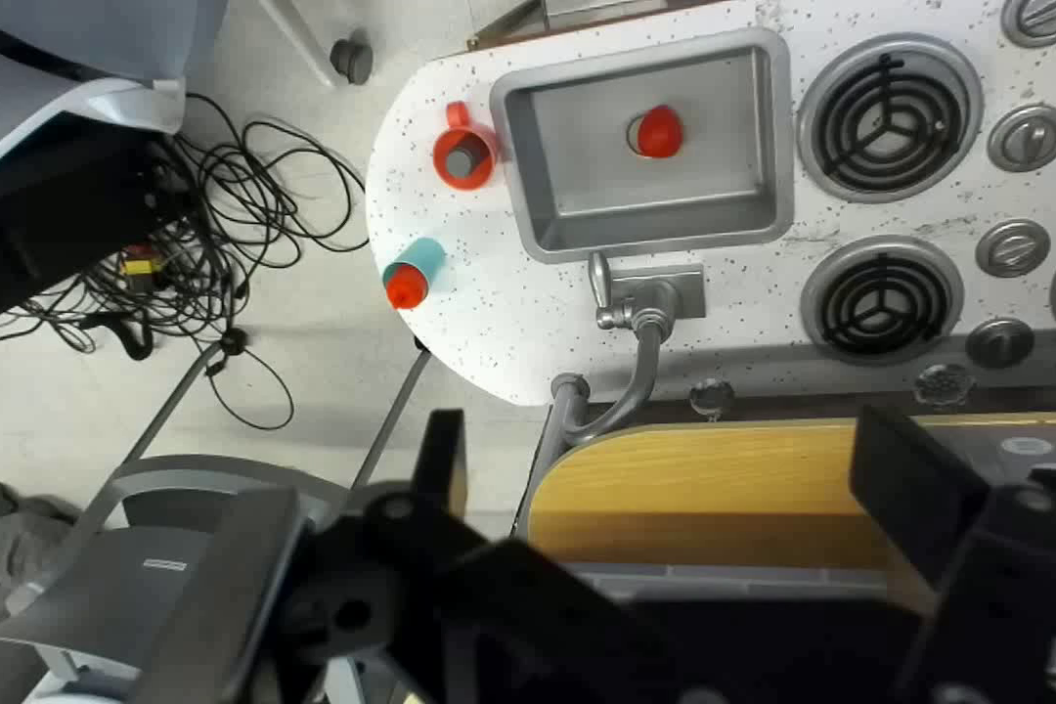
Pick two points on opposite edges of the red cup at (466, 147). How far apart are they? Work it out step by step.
Real size ≈ 5.3 cm
Endpoints: (438, 138), (495, 157)
Size in the image = sqrt((495 - 438)^2 + (157 - 138)^2) = 60 px
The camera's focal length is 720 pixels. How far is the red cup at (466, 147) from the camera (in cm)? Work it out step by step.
Distance = focal length * real size / size in the image = 720 * 5.3 / 60 = 63.6 cm
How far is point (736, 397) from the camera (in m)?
0.734
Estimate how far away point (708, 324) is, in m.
0.712
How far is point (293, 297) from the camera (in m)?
1.543
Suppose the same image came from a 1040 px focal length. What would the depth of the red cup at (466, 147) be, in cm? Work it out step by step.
Distance = focal length * real size / size in the image = 1040 * 5.3 / 60 = 91.9 cm
